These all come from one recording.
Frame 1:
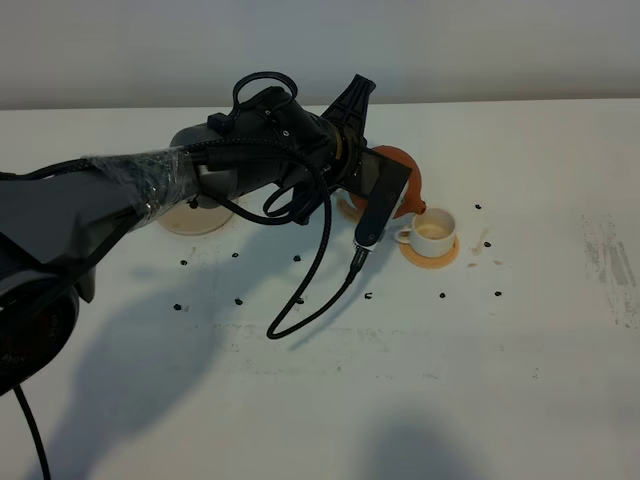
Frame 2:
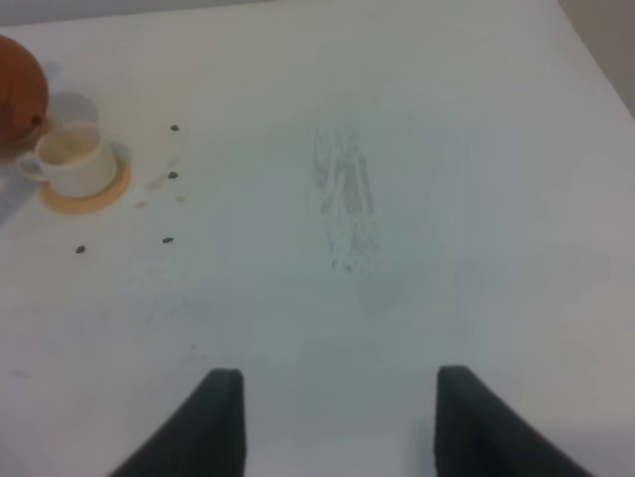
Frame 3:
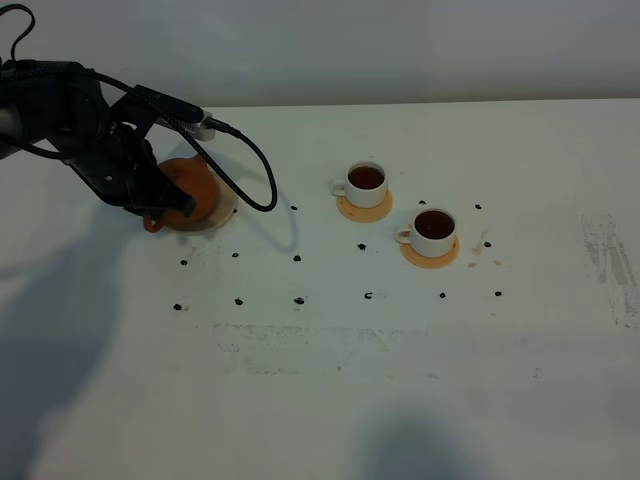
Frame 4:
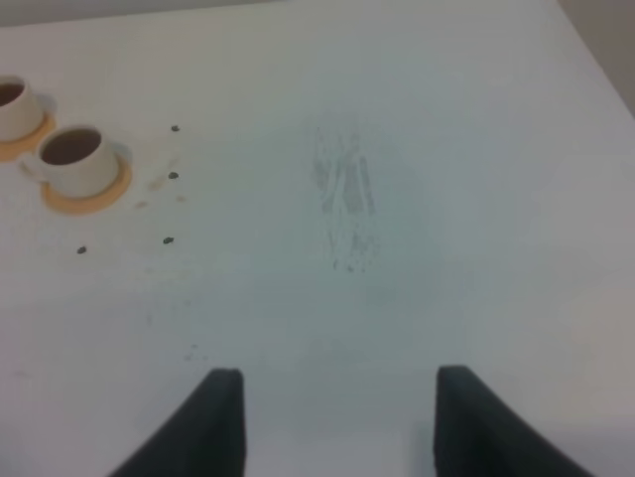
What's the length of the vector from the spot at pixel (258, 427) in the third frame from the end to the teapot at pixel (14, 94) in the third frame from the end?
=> That's roughly 320 mm.
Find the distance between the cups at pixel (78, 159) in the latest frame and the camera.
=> The cups at pixel (78, 159) in the latest frame sits about 505 mm away.
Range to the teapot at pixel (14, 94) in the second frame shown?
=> The camera is 476 mm from the teapot at pixel (14, 94) in the second frame shown.
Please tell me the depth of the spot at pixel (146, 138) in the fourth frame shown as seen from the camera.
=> Depth: 551 mm.
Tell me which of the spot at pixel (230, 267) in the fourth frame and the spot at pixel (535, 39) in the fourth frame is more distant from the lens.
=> The spot at pixel (535, 39) in the fourth frame, I'd say.
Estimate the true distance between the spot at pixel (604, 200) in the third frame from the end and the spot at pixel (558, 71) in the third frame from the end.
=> Roughly 168 mm in a straight line.
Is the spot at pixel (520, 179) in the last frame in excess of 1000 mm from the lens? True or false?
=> False
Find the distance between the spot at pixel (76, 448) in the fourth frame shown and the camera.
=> 87 mm.
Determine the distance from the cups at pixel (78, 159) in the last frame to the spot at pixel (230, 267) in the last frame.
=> 167 mm or so.
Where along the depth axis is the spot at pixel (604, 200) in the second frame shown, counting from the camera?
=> Around 484 mm.
